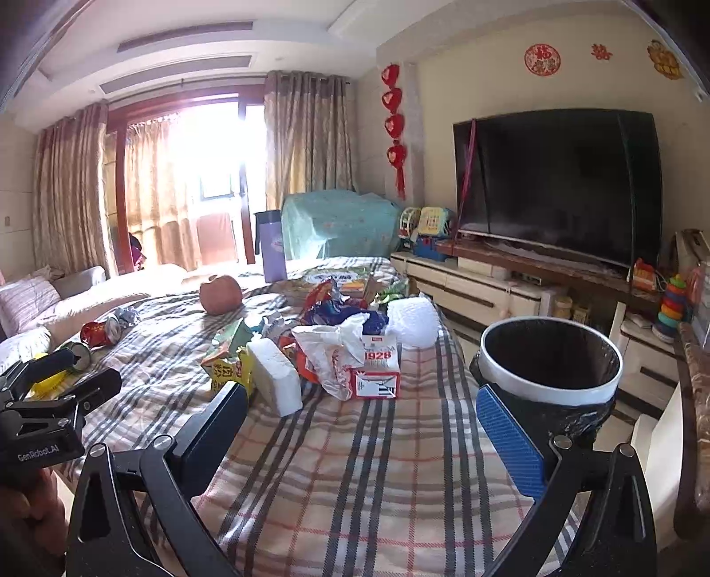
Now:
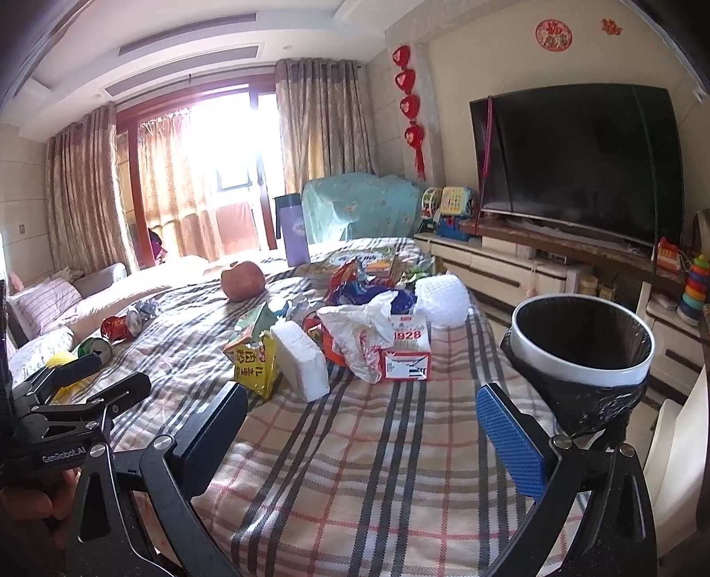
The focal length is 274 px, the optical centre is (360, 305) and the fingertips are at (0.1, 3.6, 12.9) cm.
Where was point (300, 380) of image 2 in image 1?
[274, 396]
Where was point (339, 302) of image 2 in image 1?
[313, 321]
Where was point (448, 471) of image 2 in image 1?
[415, 484]
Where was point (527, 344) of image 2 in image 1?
[495, 366]
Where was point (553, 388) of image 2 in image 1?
[519, 408]
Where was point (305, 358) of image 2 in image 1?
[279, 375]
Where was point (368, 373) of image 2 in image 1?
[340, 391]
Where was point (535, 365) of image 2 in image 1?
[502, 386]
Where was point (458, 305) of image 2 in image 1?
[428, 327]
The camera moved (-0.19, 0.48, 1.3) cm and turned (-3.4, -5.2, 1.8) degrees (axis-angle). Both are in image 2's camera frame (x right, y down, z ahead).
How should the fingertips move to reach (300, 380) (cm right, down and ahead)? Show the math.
Same point in image 1: (274, 396)
Lens distortion: small
With the camera's turn undone = (274, 396) rotated by (3.4, 5.2, -1.8) degrees = (304, 379)
Disparity in x = 304 - 300 = 4 px, too small to triangulate
Depth by eye ≈ 23.1 cm
Right of the camera ≈ -5.3 cm
Down from the camera ≈ 6.7 cm
From the fingertips = (right, down, depth) - fingertips = (-5.3, 6.7, 23.1) - (0.1, 3.6, 12.9) = (-5.4, 3.1, 10.2) cm
Would closing now pinch that exact spot? no
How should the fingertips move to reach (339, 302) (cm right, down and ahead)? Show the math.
Same point in image 1: (313, 321)
Lens distortion: small
With the camera's turn undone = (313, 321) rotated by (3.4, 5.2, -1.8) degrees = (339, 306)
Disparity in y = 306 - 302 = 4 px, too small to triangulate
Depth by eye ≈ 36.8 cm
Right of the camera = (x - centre x) · depth / focal length = (339 - 360) · 36.8 / 274 = -2.8 cm
Down from the camera = (y - centre y) · depth / focal length = (302 - 305) · 36.8 / 274 = -0.4 cm
From the fingertips = (right, down, depth) - fingertips = (-2.8, -0.4, 36.8) - (0.1, 3.6, 12.9) = (-2.9, -4.0, 23.9) cm
Would closing now pinch that exact spot? no
